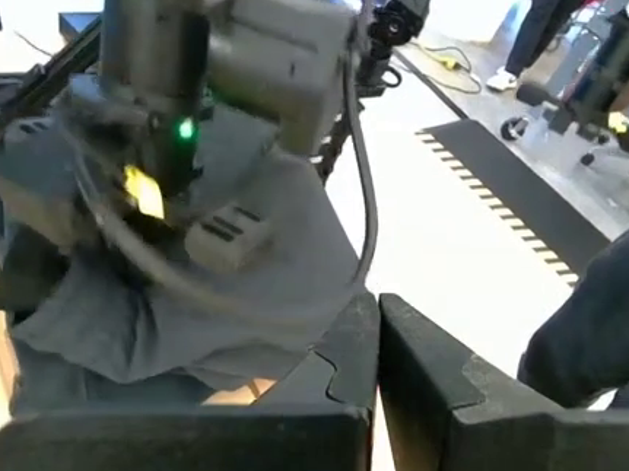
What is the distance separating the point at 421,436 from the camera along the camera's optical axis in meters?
0.07

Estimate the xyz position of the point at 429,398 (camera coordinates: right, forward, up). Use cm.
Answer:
(1.6, 6.5, -2.3)

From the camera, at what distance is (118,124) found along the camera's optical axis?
0.776 ft

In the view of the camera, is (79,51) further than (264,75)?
Yes

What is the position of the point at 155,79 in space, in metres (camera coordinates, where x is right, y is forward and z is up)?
(-0.078, 0.235, 0.077)

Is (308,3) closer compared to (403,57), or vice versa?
(308,3)

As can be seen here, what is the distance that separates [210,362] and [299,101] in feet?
0.56

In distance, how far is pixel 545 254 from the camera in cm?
189.7

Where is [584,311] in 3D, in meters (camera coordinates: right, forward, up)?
(0.481, 0.817, -0.135)

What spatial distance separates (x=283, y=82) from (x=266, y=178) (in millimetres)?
77

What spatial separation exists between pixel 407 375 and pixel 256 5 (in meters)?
0.20

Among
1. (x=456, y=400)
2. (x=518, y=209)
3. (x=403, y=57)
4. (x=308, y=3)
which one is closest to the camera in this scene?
(x=456, y=400)

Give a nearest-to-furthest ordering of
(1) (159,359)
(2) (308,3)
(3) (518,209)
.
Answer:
(2) (308,3) < (1) (159,359) < (3) (518,209)

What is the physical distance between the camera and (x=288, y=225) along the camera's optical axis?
0.29 m

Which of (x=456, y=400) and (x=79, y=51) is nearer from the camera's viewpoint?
(x=456, y=400)

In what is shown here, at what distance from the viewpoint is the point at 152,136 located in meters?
0.24

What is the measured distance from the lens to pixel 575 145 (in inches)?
106.34

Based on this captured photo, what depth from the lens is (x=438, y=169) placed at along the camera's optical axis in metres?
2.08

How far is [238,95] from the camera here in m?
0.24

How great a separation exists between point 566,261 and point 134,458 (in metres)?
2.16

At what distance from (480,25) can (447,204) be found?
1986 mm

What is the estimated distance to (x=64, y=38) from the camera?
1.959 feet

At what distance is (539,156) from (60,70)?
2500 millimetres
